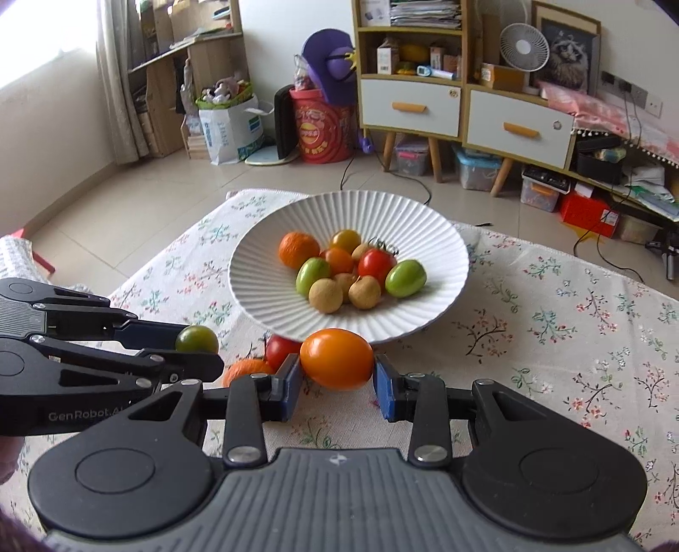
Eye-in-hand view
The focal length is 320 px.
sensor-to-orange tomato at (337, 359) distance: 5 in
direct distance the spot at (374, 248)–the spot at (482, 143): 35 in
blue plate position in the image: can't see any blue plate
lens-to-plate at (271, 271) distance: 11 in
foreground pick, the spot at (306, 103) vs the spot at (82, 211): the spot at (306, 103)
